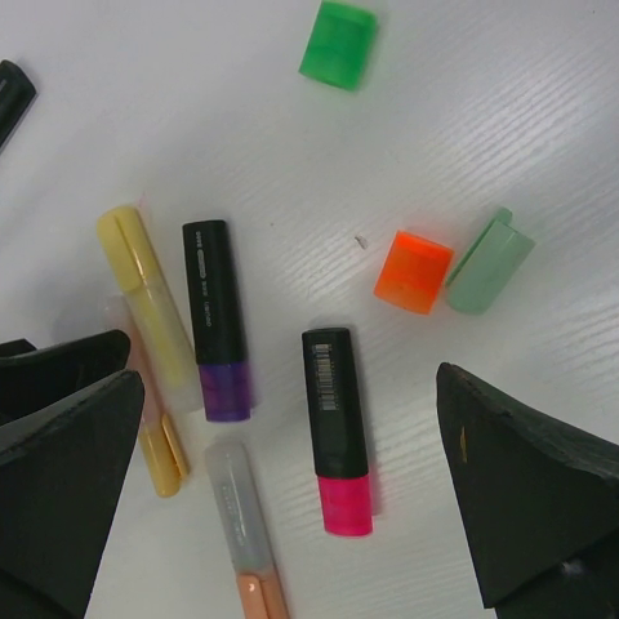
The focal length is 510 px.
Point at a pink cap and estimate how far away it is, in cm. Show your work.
Pixel: (344, 504)
Edge pixels: (321, 508), (371, 505)
Size in pixels = √((371 - 321)² + (508 - 505)²) = 50 px
Actual size ≈ 2.5 cm
Depth = focal length · actual size / size in pixels = 510 · 2.5 / 50 = 25.5 cm
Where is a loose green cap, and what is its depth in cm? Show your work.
Pixel: (338, 44)
Edge pixels: (311, 35), (370, 55)
Size in pixels = √((370 - 311)² + (55 - 35)²) = 62 px
Actual size ≈ 2.7 cm
Depth = focal length · actual size / size in pixels = 510 · 2.7 / 62 = 22.2 cm
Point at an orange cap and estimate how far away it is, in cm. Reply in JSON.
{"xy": [262, 596], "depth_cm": 28.1}
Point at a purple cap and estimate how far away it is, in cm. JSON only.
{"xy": [227, 391], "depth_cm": 26.2}
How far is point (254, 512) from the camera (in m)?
0.282
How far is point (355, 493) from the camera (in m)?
0.247
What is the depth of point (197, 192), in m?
0.262
